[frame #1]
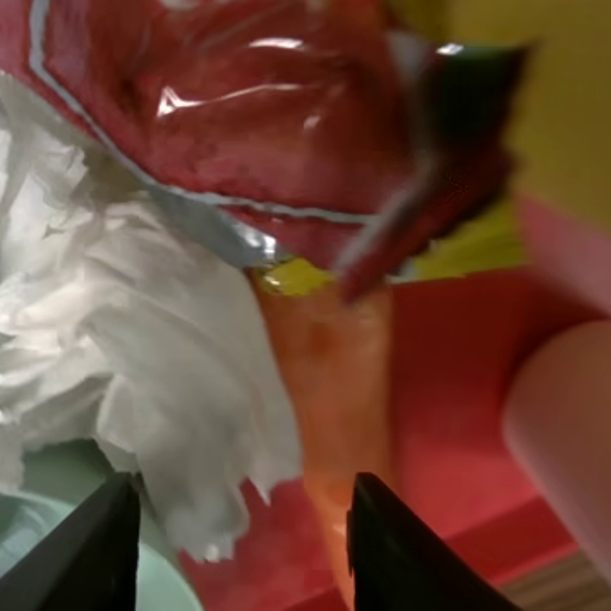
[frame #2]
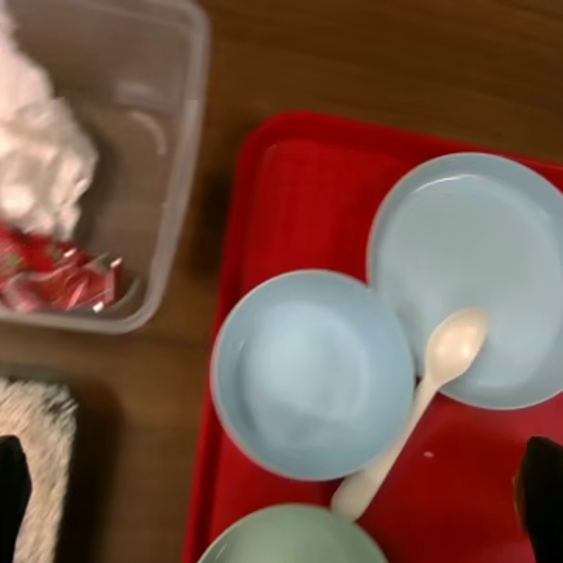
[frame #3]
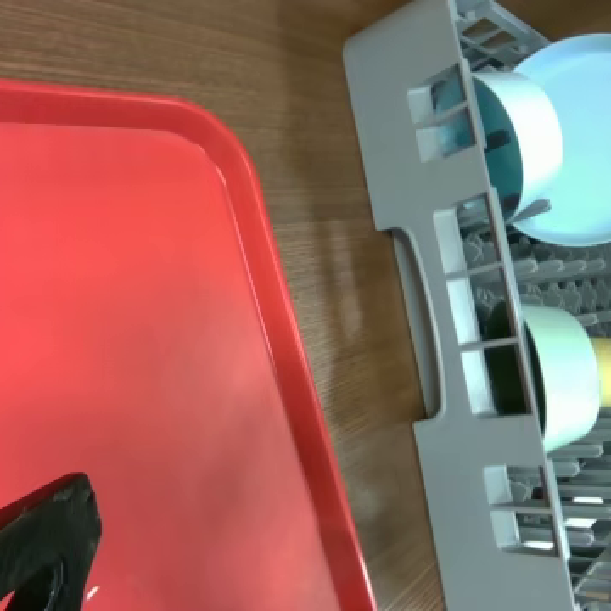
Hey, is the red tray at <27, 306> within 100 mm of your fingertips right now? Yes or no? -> no
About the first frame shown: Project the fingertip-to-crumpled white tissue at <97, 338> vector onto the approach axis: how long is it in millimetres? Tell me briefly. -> Something like 17 mm.
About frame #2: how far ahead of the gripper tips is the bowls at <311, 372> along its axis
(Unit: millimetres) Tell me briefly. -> 202 mm forward.
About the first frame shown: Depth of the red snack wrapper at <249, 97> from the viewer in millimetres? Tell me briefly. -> Around 62 mm.
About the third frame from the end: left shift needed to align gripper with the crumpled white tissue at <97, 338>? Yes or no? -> yes
